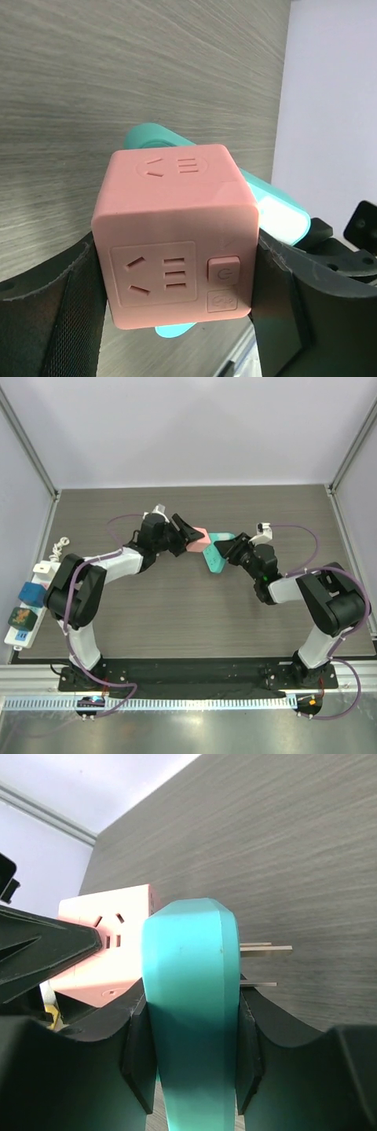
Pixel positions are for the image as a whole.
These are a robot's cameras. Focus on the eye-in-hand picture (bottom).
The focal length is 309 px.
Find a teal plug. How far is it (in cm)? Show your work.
Position in the image: (185, 1013)
Endpoints: (149, 1014), (238, 1014)
Apparent size = 238 - 149 = 89 px
Physical size ≈ 2.9 cm
Distance from the camera = focal length · physical size / apparent size = 309 · 2.9 / 89 = 10.1 cm
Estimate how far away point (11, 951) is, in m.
0.166
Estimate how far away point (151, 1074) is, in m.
0.111
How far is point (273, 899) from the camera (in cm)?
26.6
